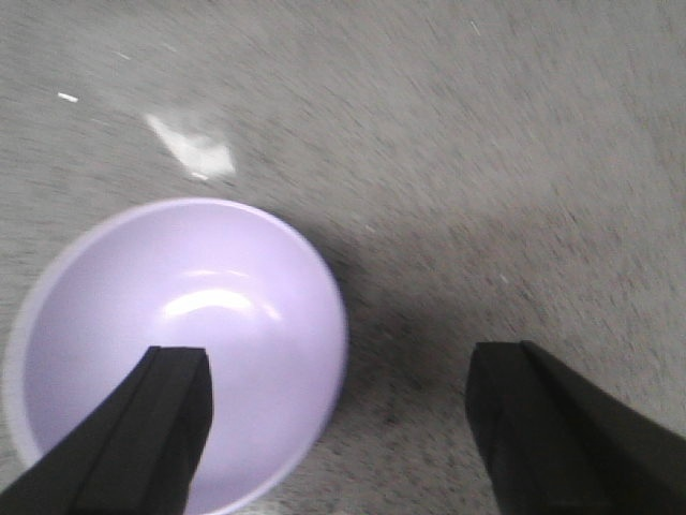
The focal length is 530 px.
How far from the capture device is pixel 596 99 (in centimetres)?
34.6

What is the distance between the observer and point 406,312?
0.953 feet

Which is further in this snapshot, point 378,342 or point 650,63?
point 650,63

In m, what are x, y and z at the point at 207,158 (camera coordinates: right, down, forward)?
(-0.080, -0.048, 0.312)

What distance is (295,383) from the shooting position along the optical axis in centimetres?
24.3

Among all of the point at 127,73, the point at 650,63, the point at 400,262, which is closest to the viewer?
the point at 400,262

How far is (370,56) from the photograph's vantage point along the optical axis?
34.5 cm

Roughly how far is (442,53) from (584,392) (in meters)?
0.300

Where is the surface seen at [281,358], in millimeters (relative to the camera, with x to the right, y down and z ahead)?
(-30, 57, 255)

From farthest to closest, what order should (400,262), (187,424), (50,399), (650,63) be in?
(650,63) → (400,262) → (50,399) → (187,424)

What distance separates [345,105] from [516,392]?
0.262 m

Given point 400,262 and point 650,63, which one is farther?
point 650,63

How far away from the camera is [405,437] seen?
0.269 metres

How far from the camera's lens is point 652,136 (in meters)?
0.339

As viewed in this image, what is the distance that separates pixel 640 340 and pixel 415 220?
0.139m

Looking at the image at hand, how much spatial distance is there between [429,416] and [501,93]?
20.5 cm

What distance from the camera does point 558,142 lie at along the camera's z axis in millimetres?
333

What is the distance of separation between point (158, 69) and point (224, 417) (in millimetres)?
216

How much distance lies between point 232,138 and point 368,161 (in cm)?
8.3

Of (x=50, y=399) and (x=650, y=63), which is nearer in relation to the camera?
(x=50, y=399)

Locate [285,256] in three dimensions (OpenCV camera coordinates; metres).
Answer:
(-0.027, 0.008, 0.250)

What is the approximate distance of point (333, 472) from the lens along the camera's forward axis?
261 millimetres

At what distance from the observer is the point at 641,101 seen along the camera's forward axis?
34.8 cm
